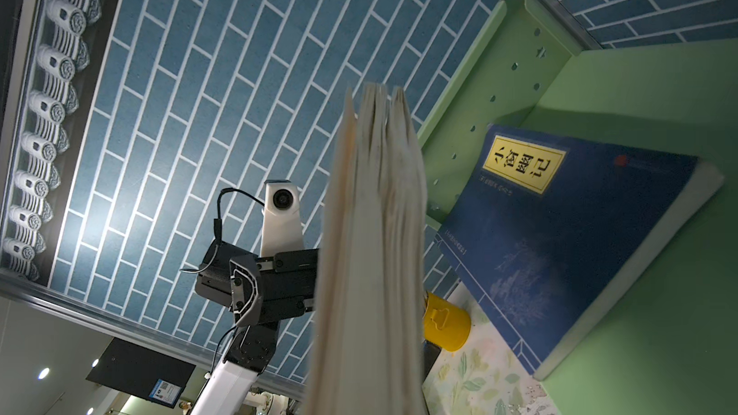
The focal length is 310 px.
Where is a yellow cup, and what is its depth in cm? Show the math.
Location: (446, 319)
Opposite edges: (432, 342), (452, 304)
Size in the image = √((452 - 432)² + (342 - 304)²) = 43 px
Physical size ≈ 8.4 cm
Distance = focal length × physical size / size in the image = 310 × 8.4 / 43 = 60.6 cm
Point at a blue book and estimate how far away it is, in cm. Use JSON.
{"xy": [568, 211], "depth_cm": 19.5}
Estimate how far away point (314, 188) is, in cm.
67.7
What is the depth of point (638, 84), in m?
0.209
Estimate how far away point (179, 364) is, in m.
0.897
